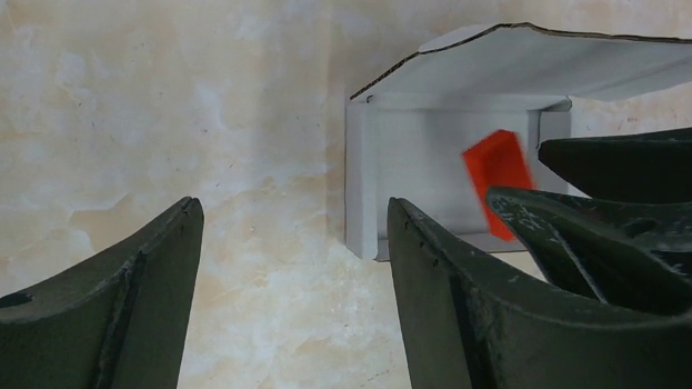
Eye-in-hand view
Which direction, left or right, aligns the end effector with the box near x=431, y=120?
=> right
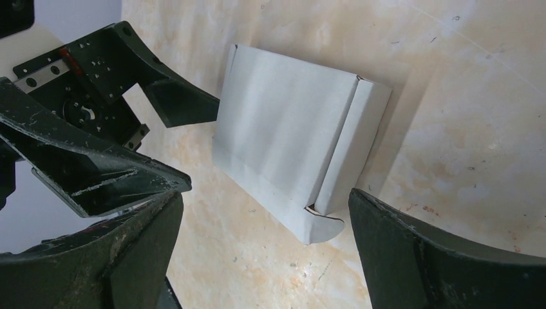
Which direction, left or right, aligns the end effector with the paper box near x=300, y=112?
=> right
